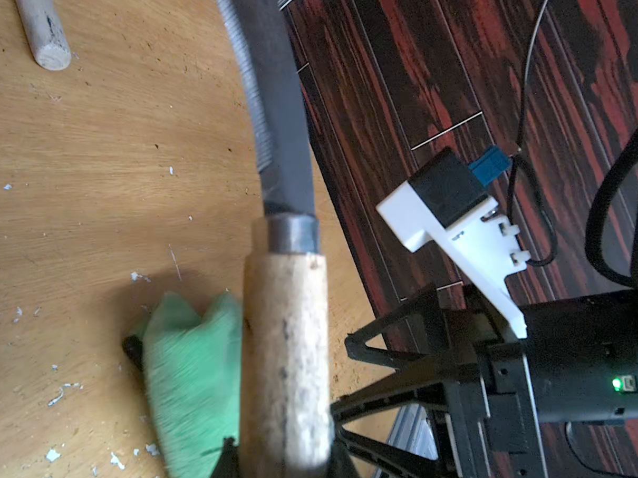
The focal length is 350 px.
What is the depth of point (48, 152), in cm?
24.2
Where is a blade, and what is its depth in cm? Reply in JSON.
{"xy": [263, 55], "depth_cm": 7.1}
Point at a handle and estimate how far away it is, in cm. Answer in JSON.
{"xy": [284, 446], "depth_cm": 7.1}
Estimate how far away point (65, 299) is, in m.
0.22
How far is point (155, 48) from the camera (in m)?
0.37
